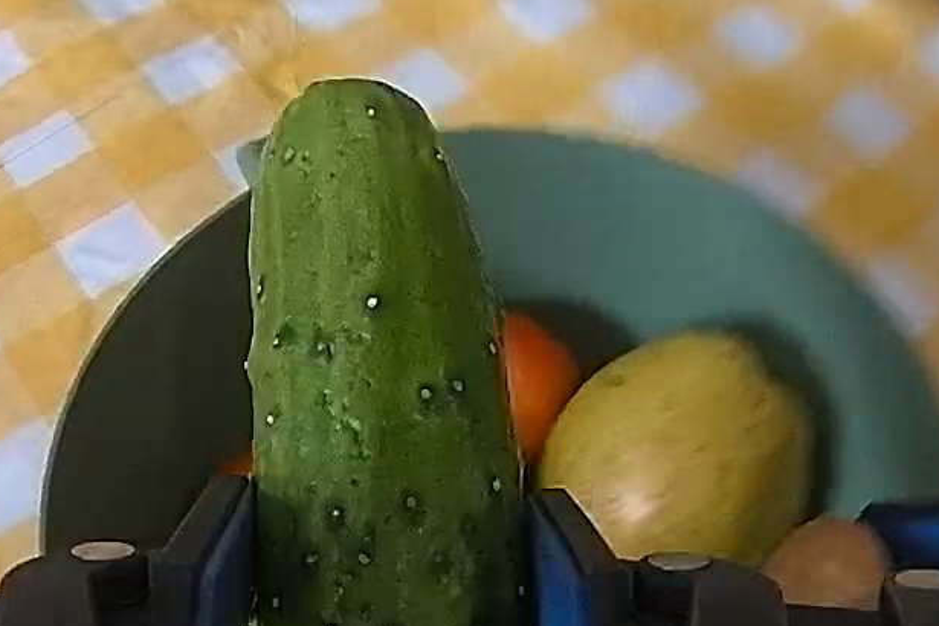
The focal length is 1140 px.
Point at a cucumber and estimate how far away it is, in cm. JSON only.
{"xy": [391, 593], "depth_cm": 13.1}
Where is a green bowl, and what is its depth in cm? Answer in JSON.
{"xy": [611, 242], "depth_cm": 29.4}
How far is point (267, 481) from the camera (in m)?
0.144
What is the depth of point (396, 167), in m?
0.165
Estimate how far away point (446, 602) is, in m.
0.132
